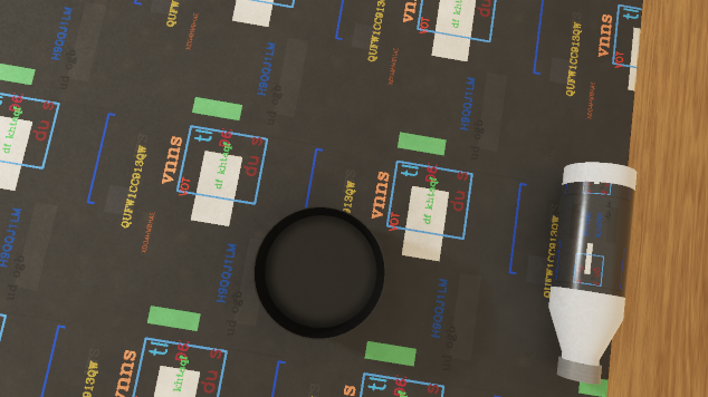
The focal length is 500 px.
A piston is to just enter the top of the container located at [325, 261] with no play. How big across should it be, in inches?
3.6
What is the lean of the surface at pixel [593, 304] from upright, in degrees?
74
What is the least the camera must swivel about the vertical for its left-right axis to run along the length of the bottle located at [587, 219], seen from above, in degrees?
81
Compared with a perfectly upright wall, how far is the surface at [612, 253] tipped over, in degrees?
84
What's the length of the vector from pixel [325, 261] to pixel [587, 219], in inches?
8.0
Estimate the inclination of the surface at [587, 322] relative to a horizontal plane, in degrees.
30
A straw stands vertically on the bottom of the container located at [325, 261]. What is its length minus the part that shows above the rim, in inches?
1.9
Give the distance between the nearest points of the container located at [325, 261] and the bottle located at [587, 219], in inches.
5.2
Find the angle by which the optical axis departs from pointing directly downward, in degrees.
8
